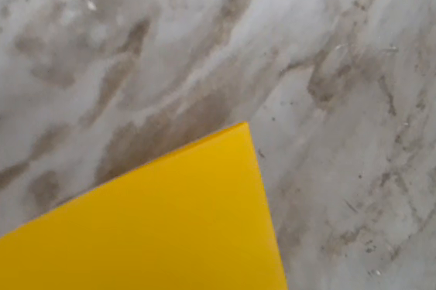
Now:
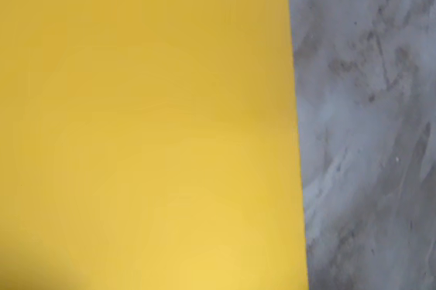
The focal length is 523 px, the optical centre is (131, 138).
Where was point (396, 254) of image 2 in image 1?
out of view
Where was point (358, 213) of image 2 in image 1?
out of view
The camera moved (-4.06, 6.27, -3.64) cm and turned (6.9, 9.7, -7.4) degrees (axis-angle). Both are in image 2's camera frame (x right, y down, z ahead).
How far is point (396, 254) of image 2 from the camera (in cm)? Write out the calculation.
In image 1: out of view, so can't triangulate
Depth by eye ≈ 18.9 cm
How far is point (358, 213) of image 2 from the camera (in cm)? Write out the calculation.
In image 1: out of view, so can't triangulate
Depth by eye ≈ 17.2 cm
